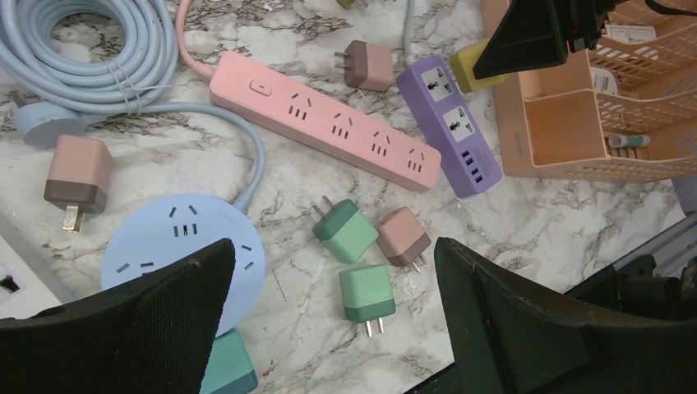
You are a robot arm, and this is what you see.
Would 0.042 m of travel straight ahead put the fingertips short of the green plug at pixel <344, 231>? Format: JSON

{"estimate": true}

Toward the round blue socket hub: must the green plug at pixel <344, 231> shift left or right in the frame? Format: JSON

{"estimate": "left"}

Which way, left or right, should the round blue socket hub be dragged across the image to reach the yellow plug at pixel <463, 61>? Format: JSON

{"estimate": "right"}

